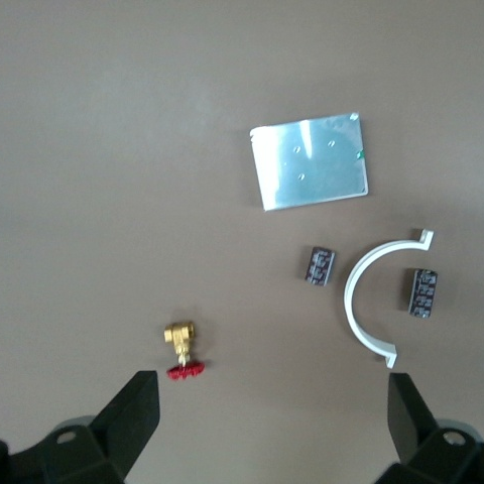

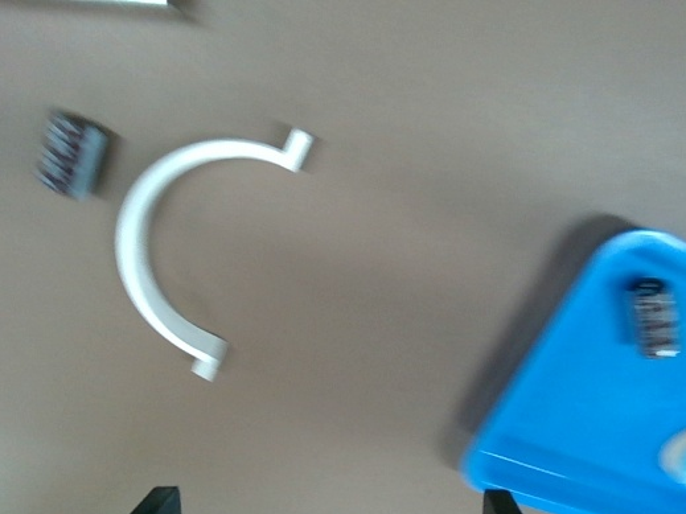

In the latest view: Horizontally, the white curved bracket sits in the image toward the left.
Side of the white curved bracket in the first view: right.
